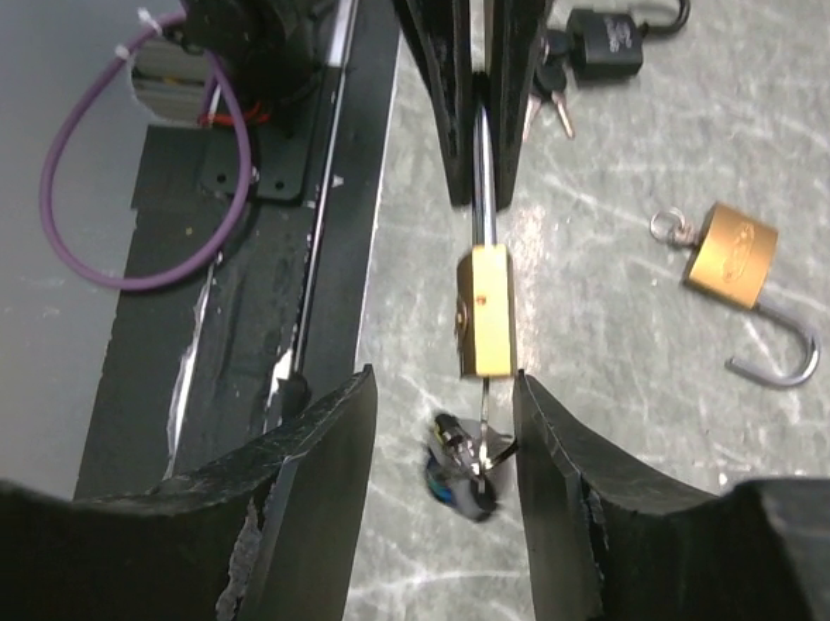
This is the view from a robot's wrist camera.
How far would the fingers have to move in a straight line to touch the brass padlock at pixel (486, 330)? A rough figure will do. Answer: Something like 43 millimeters.
